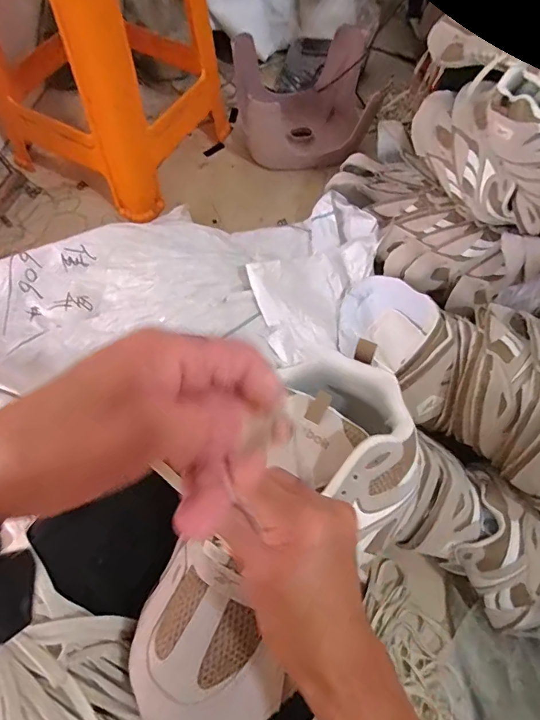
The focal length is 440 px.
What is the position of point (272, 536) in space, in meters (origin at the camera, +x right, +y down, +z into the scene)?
(0.001, 0.082, 0.203)

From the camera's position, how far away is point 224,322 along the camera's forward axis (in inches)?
29.55

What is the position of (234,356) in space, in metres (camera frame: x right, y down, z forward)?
(-0.014, -0.001, 0.171)

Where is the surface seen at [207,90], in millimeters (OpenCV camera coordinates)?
(-127, -550, 891)

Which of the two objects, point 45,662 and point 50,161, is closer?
point 45,662

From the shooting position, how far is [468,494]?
57.0 centimetres

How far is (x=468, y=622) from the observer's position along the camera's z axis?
625 mm

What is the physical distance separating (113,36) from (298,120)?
0.481m

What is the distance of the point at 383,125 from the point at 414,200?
0.191m

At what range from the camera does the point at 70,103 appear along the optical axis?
1050mm

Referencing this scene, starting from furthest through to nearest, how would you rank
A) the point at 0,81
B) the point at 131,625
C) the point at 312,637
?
the point at 0,81 → the point at 131,625 → the point at 312,637

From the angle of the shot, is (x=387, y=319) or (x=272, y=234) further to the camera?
(x=272, y=234)

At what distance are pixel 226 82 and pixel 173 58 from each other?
17.2 cm

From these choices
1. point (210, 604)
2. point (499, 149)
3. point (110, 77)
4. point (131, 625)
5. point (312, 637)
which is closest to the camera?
point (312, 637)

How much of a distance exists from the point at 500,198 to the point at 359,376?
53.9cm

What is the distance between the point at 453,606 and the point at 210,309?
59.1 cm

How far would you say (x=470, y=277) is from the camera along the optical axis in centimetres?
77.0

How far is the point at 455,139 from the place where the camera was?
725 millimetres

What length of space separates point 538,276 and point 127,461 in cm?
77.6

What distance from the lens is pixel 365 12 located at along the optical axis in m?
1.089

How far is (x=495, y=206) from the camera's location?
2.319ft

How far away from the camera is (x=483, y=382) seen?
1.826 ft
